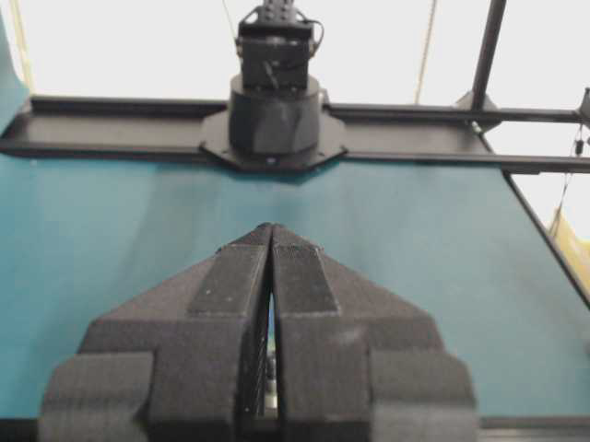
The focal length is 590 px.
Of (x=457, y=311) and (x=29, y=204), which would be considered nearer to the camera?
(x=457, y=311)

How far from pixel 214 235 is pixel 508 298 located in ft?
0.981

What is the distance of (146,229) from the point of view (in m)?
0.634

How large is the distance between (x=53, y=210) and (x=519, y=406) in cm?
51.9

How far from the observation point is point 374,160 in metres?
0.778

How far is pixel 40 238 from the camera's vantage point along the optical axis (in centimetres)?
62.1

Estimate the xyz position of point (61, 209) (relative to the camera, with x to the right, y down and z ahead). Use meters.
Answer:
(-0.255, -0.009, 0.670)

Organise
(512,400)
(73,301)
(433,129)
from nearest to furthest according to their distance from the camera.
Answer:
(512,400)
(73,301)
(433,129)

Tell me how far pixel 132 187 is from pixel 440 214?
0.367m

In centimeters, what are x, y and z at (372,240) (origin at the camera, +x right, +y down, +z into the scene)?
(9.3, 2.5, 61.8)

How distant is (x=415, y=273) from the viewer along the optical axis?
1.871ft

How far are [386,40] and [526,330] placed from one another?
1.139m

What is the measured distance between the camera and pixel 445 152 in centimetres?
81.2

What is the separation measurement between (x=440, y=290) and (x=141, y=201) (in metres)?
0.352

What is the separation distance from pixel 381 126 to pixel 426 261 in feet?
1.148

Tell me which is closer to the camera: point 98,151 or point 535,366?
point 535,366

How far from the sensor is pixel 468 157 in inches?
30.65

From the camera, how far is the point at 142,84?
1494mm

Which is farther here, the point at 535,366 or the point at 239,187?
the point at 239,187

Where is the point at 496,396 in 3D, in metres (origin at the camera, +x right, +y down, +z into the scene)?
(0.160, 0.136, 0.443)

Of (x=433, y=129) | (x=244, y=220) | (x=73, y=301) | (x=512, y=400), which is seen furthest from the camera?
(x=433, y=129)

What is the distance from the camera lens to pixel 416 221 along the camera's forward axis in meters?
0.652

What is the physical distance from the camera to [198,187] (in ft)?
2.347
